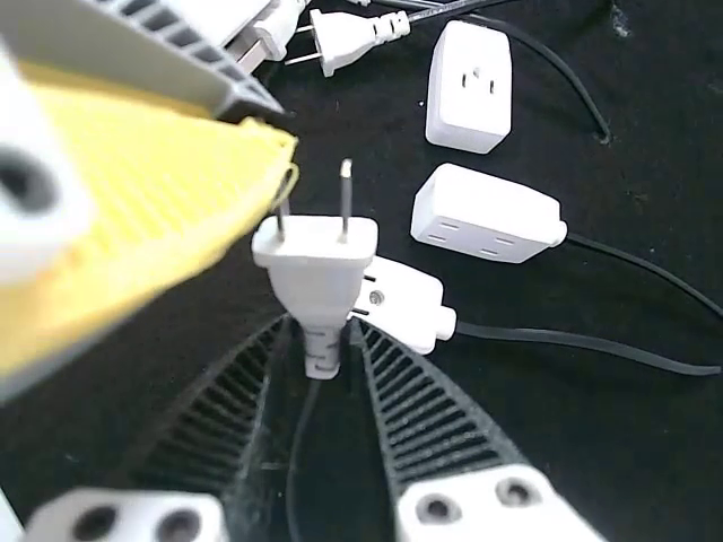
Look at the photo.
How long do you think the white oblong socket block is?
Around 2.2 in.

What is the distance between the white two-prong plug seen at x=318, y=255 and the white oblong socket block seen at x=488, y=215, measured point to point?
Around 3.7 in.

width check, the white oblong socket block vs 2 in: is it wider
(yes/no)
No.

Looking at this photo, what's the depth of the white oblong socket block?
Around 7.0 in.

